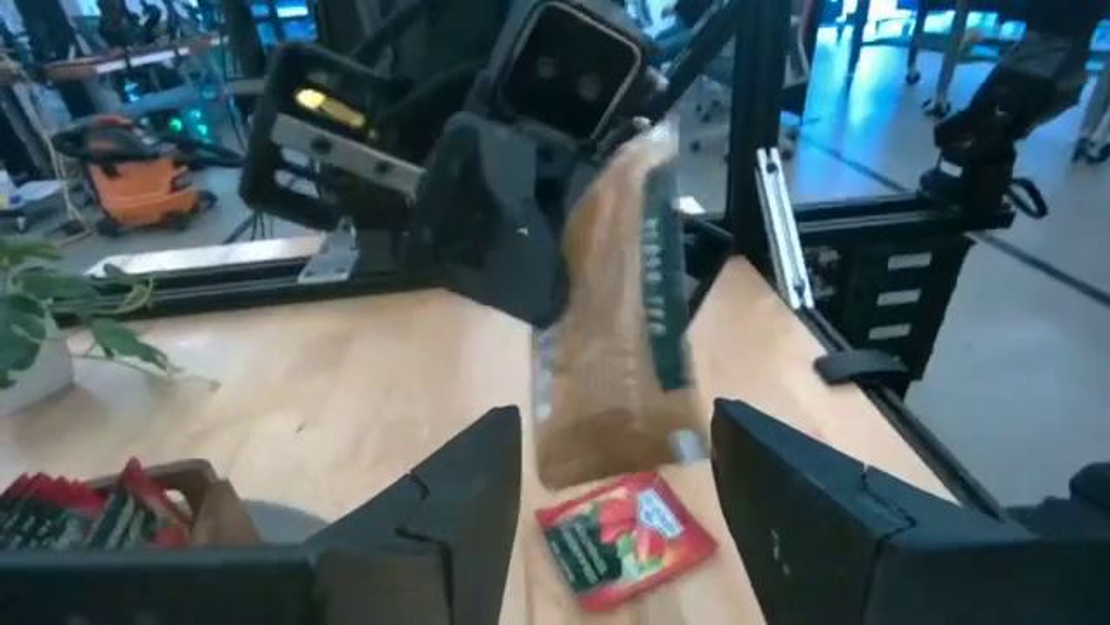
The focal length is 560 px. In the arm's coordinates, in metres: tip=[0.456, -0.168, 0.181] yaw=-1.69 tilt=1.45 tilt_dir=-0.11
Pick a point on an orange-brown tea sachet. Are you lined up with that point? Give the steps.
Orange-brown tea sachet: pixel (604, 330)
Going straight down, the gripper lands at: (611, 416)
Gap right in the picture: about 0.000 m
Gap up in the picture: about 0.017 m
Picture right, in the arm's axes = (cos(yaw), sin(yaw)) = (cos(-1.69), sin(-1.69)) = (-0.119, -0.993)
Picture up, in the arm's axes = (-sin(yaw), cos(yaw)) = (0.993, -0.119)
Move = gap right * picture right + gap up * picture up = 0.000 * (-0.119, -0.993) + 0.017 * (0.993, -0.119) = (0.017, -0.002) m
New position = tip + move = (0.456, -0.168) + (0.017, -0.002) = (0.473, -0.170) m
Length of the move = sqrt(0.017^2 + (-0.002)^2) = 0.017 m
Lined up (within 0.02 m)? 0.017 < 0.02, so yes
